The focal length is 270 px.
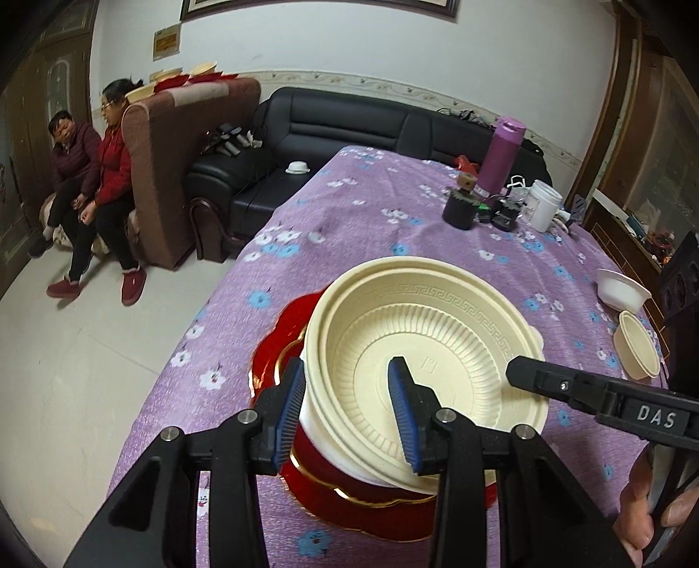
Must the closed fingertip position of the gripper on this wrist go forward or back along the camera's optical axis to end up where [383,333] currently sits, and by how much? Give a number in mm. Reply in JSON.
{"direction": "forward", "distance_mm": 44}

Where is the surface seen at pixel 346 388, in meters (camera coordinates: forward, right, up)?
(0.143, -0.001, -0.053)

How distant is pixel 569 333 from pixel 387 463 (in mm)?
373

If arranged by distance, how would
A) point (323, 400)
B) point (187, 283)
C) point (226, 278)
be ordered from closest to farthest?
point (323, 400) < point (226, 278) < point (187, 283)

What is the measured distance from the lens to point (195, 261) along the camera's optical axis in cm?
133.7

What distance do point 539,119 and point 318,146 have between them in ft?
4.943

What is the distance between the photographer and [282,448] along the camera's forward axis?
72 mm

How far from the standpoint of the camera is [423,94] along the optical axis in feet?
4.206

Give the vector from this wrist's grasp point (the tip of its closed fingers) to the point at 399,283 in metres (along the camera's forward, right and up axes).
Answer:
(0.044, 0.034, 0.042)

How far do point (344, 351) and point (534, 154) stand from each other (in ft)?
6.009

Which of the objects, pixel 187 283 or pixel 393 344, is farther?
pixel 187 283

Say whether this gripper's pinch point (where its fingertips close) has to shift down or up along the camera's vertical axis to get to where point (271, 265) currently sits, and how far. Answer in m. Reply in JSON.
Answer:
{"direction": "up", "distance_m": 0.065}

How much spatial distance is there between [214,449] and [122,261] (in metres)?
1.507

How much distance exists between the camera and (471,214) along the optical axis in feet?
1.351

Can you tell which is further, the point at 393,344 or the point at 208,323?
the point at 208,323

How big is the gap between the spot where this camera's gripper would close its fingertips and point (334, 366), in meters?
0.016

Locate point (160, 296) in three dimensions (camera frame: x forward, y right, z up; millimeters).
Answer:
(1131, -962, -12)

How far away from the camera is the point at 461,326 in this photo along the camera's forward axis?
17.9 cm

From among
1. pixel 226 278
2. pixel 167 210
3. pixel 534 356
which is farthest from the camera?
pixel 167 210

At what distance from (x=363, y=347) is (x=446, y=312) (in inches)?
2.61

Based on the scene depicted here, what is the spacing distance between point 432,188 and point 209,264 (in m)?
1.252

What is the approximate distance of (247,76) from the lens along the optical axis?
50.56 inches

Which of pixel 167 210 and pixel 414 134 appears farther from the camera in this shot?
pixel 414 134

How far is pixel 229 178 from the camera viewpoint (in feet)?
3.409

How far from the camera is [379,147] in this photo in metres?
1.318

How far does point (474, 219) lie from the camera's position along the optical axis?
468 millimetres

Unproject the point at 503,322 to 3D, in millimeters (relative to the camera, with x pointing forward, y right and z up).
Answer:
(160, 105, -19)
